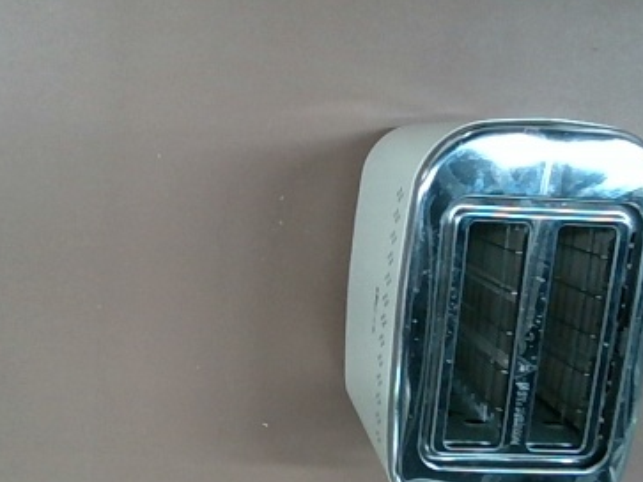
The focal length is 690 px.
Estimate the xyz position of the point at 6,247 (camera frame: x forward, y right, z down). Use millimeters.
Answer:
(534, -257, 5)

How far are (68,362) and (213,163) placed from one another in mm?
207

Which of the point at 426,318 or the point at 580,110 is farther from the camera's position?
the point at 580,110

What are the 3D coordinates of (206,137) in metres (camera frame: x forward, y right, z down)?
(0.545, -0.092, -0.082)

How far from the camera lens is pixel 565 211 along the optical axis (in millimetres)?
406

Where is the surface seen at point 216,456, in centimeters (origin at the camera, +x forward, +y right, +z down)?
(58.4, -9.1, 18.8)

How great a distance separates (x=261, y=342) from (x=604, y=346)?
26.6 cm

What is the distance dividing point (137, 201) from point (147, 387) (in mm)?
159

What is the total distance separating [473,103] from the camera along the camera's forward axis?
1.880 ft

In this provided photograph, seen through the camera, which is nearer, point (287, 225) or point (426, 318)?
point (426, 318)

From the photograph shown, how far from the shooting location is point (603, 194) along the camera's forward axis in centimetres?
40.9

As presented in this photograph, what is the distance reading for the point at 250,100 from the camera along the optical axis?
54.6 centimetres

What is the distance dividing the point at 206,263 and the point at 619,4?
1.271 feet

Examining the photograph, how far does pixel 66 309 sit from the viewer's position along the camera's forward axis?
1.798 ft

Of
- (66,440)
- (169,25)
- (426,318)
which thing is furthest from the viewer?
(66,440)

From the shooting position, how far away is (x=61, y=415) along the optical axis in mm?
560

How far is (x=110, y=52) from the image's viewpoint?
52.6 centimetres

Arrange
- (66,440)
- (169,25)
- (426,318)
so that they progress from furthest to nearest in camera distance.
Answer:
(66,440) → (169,25) → (426,318)

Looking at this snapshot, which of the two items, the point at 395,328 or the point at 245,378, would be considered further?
the point at 245,378

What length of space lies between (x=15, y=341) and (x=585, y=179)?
1.452 ft

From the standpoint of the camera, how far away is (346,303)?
1.907 ft

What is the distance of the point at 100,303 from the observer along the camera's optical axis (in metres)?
0.551

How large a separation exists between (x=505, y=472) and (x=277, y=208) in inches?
10.31
